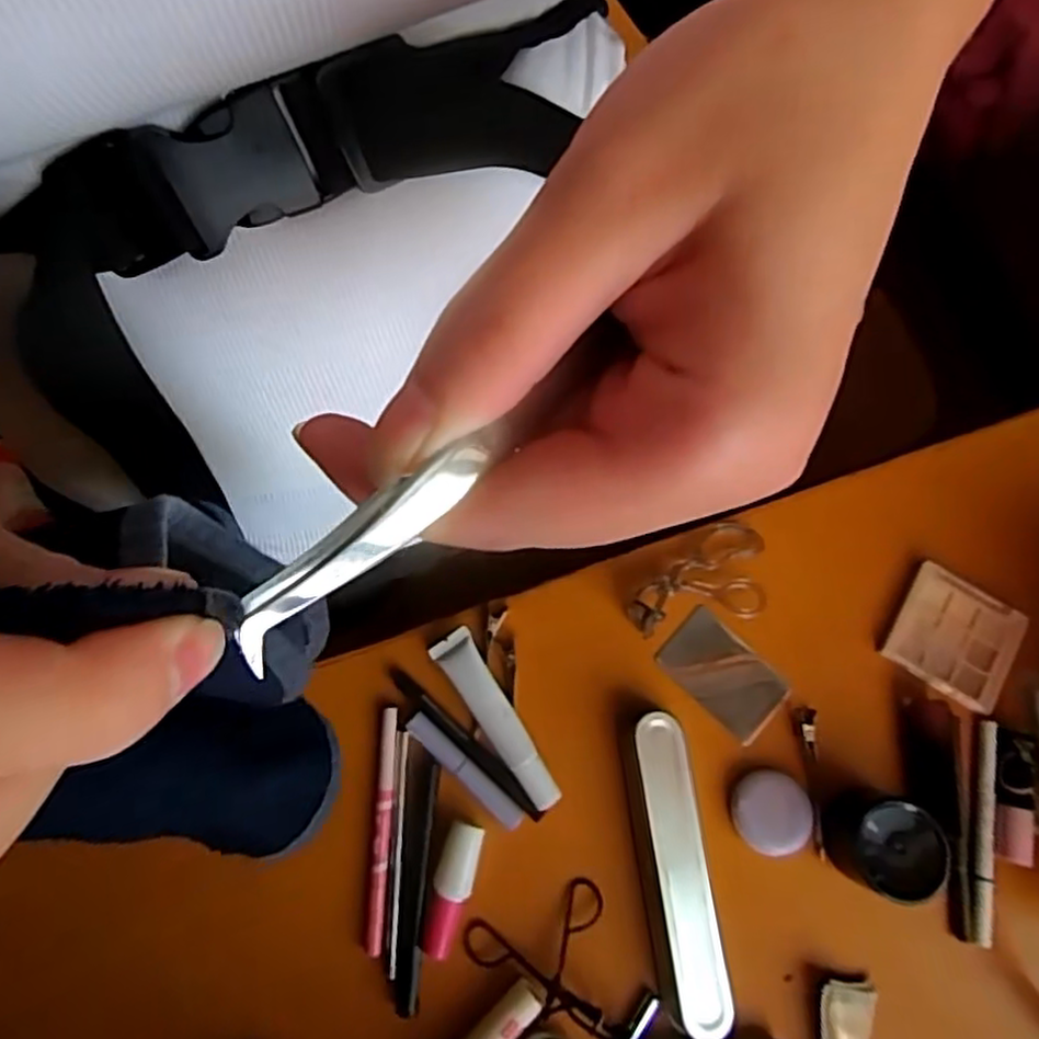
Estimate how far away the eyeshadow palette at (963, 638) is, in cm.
49.7
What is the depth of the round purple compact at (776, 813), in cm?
46.2
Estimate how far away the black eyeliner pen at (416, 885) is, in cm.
45.6
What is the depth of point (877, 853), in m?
0.414
